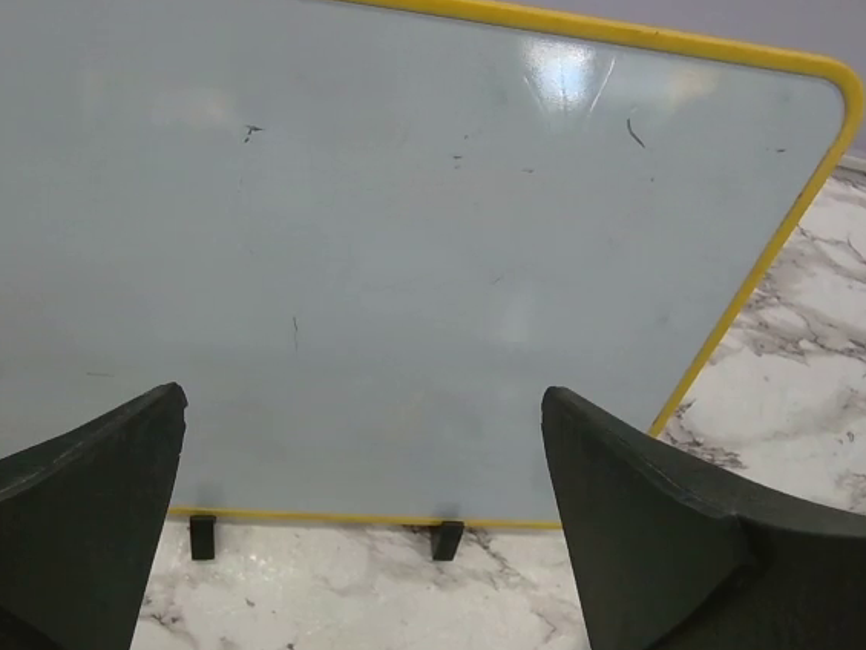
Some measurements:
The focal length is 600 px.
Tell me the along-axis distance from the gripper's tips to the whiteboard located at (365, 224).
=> Approx. 9.5 cm
